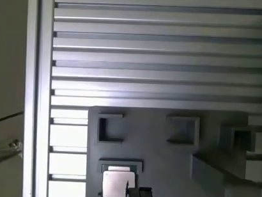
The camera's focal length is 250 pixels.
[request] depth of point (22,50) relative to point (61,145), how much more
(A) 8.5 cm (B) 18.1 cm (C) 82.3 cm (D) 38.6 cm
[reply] C
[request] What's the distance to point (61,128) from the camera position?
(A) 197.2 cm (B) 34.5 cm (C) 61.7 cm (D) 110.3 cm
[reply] B
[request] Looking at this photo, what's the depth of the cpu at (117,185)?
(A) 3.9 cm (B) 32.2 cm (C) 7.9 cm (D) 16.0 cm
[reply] B
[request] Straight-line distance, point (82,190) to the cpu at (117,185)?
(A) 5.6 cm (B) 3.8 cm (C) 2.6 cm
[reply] A
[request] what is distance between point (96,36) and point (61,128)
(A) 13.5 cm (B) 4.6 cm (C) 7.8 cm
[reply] A
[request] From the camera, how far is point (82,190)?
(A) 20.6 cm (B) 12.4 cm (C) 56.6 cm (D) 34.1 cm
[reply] D
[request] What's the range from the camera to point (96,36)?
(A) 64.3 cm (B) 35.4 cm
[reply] B
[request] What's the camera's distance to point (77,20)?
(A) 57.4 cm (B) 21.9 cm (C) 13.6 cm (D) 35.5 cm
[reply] D
